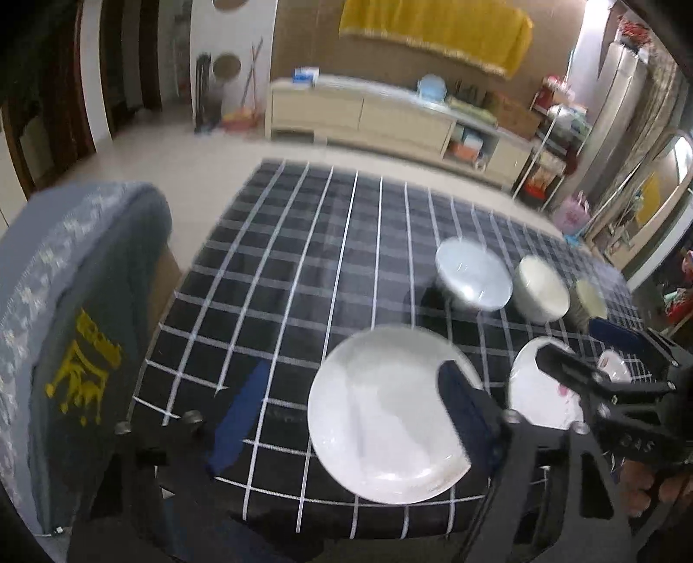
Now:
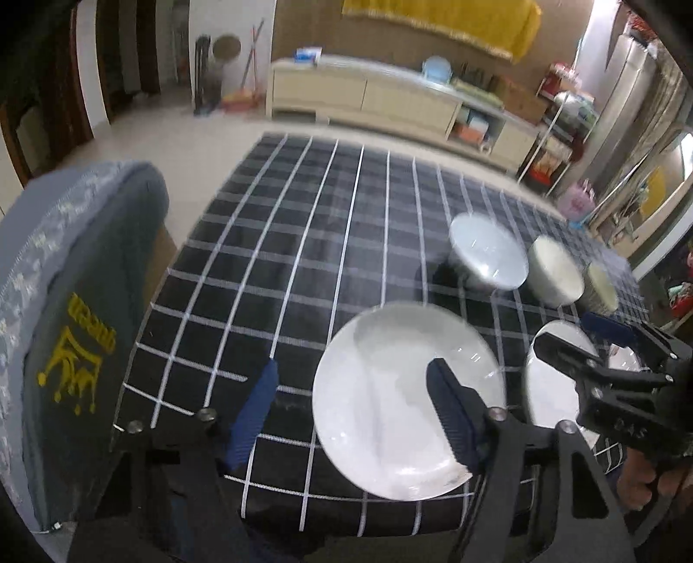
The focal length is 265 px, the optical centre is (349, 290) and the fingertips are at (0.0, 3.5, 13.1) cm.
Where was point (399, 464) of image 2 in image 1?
[385, 471]
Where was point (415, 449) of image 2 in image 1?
[400, 458]
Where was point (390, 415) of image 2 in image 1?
[377, 427]
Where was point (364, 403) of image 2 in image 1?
[353, 417]
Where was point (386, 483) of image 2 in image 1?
[375, 489]
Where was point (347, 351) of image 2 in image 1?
[338, 370]
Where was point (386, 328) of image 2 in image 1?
[376, 349]
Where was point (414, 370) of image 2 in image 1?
[402, 386]
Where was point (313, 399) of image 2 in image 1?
[308, 413]
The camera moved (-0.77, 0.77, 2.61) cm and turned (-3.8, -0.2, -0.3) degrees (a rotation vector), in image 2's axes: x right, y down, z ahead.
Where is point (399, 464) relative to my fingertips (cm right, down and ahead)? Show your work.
Same point in image 1: (385, 471)
Lens distortion: too large to triangulate
Depth ≈ 19.1 cm
Right of the camera ≈ 4.4 cm
Down from the camera ≈ 15.1 cm
From the fingertips = (right, down, depth) − fingertips = (4.4, 15.1, 19.1) − (0.0, 3.5, 13.1) = (4.4, 11.6, 6.0) cm
Would closing now pinch that exact spot? no
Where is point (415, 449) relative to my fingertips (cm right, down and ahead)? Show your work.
Same point in image 1: (400, 458)
Lens distortion: too large to triangulate
Depth ≈ 20.1 cm
Right of the camera ≈ 5.9 cm
Down from the camera ≈ 14.2 cm
From the fingertips = (right, down, depth) − fingertips = (5.9, 14.2, 20.1) − (0.0, 3.5, 13.1) = (5.9, 10.7, 7.0) cm
Would closing now pinch that exact spot? no
